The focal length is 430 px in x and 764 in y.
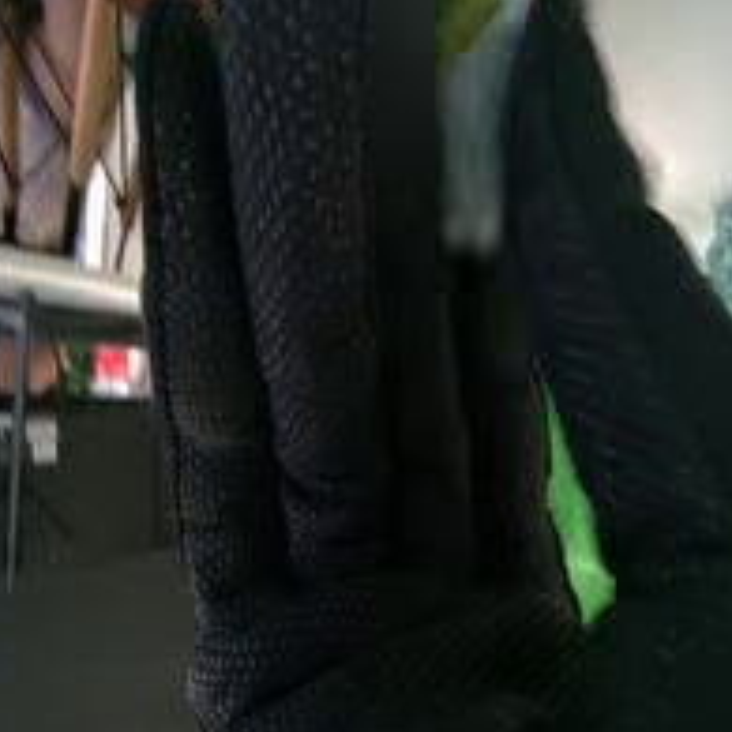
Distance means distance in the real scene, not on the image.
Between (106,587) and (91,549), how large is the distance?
4.2 centimetres

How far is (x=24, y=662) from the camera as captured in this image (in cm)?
61.6

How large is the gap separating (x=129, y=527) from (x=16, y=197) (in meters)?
0.425

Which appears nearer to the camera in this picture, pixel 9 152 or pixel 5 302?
pixel 5 302

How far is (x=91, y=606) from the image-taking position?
674 millimetres

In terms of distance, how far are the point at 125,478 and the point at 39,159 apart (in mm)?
413

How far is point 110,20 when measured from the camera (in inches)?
25.10

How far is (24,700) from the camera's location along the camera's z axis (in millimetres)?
615

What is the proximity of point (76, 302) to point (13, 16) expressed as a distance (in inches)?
15.66

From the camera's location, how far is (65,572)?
651 millimetres

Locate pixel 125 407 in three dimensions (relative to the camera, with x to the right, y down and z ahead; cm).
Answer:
(-39.8, 3.8, 71.4)

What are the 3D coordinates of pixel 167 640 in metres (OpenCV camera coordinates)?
(-0.347, 0.269, 0.754)

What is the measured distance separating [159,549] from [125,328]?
0.225m

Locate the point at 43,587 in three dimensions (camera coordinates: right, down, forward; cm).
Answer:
(-47.0, 18.1, 63.3)

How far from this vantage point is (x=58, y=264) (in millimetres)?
547

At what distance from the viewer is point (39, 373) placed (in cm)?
66.3

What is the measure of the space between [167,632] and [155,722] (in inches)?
3.29

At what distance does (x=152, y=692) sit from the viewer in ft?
2.418

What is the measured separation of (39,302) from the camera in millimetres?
589
